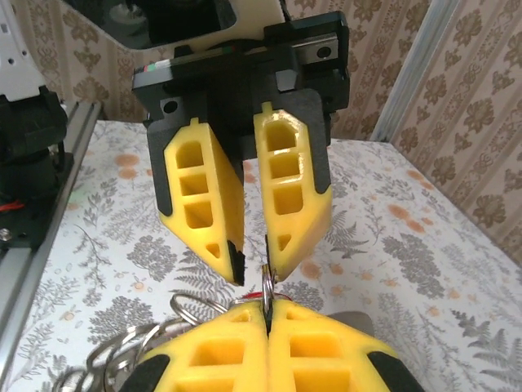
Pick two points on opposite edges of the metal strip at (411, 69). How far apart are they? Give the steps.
Physical size ≈ 5.3 cm
Edge pixels: (403, 65), (422, 75)
Size in pixels = √((422 - 403)² + (75 - 65)²) = 21 px
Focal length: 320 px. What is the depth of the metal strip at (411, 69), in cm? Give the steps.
Depth = focal length · physical size / size in pixels = 320 · 5.3 / 21 = 80.8 cm
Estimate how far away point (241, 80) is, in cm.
13.3
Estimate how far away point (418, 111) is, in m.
0.81
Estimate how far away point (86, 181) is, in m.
0.48
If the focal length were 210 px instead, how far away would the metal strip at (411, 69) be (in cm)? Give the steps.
Depth = focal length · physical size / size in pixels = 210 · 5.3 / 21 = 53.0 cm
